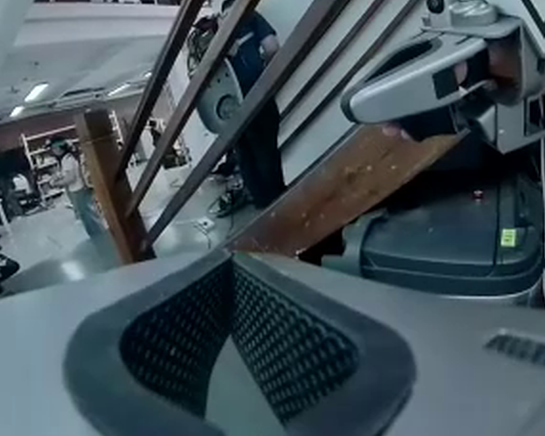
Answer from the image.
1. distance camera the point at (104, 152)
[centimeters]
About 136.1 cm
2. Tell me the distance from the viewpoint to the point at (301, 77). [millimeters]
About 2041 mm
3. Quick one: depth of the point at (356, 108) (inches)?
About 7.3 in
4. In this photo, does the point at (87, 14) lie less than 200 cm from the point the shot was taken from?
No
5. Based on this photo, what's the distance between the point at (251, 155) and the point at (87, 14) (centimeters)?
About 296.2 cm
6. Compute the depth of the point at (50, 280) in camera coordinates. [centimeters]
About 236.5 cm
